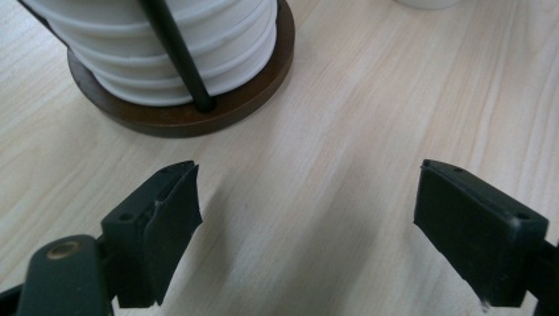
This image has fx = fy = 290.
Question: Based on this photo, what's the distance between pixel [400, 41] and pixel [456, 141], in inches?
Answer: 2.6 in

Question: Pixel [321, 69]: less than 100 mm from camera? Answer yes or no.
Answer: No

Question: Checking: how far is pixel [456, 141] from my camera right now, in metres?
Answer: Somewhere near 0.138 m.

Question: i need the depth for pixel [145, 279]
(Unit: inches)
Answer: Pixel [145, 279] sits about 2.6 in away.

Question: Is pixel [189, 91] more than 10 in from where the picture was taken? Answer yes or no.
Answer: No

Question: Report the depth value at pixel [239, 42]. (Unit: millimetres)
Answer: Maybe 105 mm.

